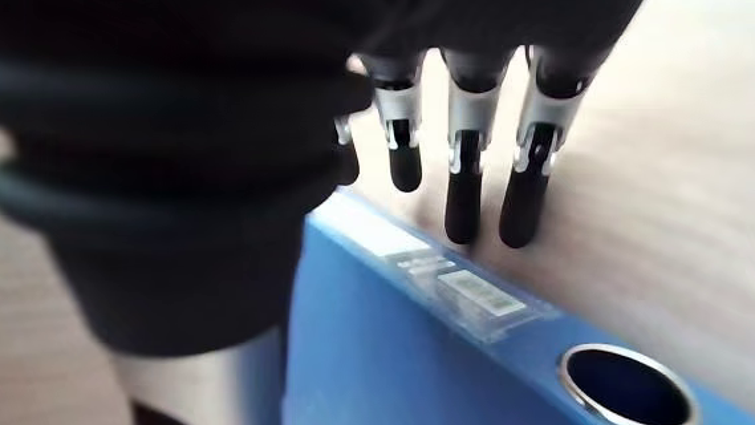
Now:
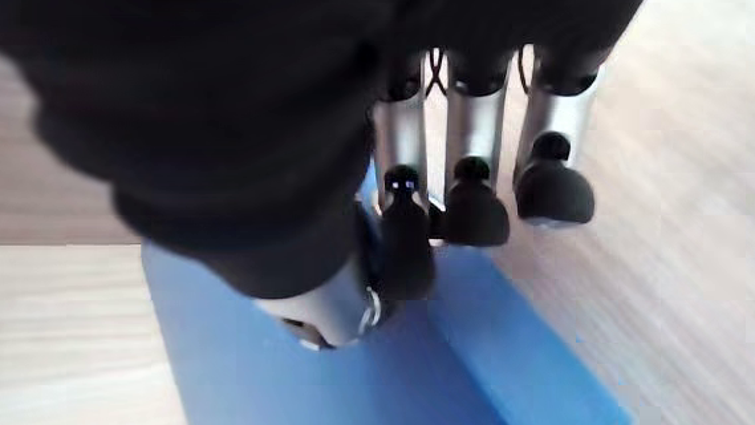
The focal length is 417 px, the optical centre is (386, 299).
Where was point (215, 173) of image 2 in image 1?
on the gripper
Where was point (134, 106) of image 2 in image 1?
on the gripper
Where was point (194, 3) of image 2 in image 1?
on the gripper
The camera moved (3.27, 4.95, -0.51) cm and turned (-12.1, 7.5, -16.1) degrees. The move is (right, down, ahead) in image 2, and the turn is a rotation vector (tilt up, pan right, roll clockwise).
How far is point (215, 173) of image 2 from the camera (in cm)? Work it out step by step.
Same point in image 1: it moves with the camera, so can't triangulate
Depth by eye ≈ 5.8 cm
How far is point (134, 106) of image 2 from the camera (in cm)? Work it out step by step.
Same point in image 1: it moves with the camera, so can't triangulate
Depth by eye ≈ 4.9 cm
